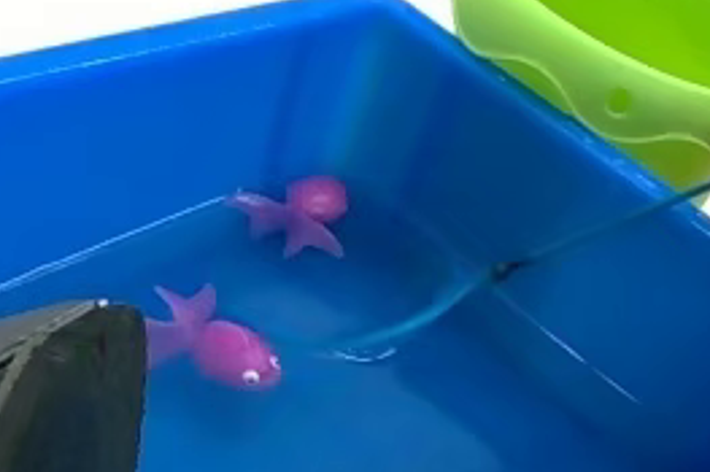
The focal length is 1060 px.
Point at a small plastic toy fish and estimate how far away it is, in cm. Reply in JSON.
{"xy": [314, 203], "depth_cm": 31.6}
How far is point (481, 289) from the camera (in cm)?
31.9
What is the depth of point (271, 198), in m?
0.310
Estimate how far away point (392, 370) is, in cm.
29.8
